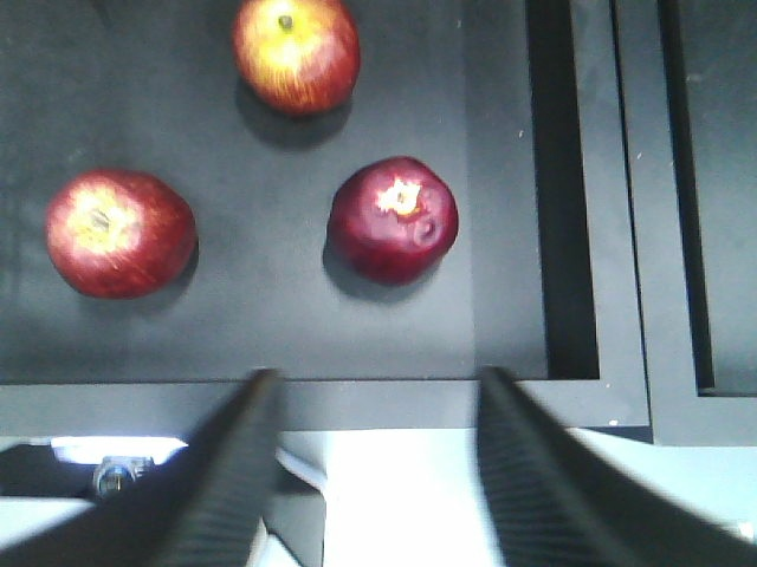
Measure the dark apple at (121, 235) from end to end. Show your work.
True size ≈ 6.8 cm
Edges: (121, 170), (121, 298)
Apparent size = 298 − 170 = 128 px
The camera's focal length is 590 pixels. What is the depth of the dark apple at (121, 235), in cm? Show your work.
Distance = focal length × true size / apparent size = 590 × 6.8 / 128 = 31.3 cm
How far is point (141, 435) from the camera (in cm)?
28.3
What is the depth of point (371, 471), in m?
1.01
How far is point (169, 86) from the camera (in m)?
0.39
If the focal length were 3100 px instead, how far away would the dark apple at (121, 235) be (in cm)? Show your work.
Distance = focal length × true size / apparent size = 3100 × 6.8 / 128 = 164.7 cm
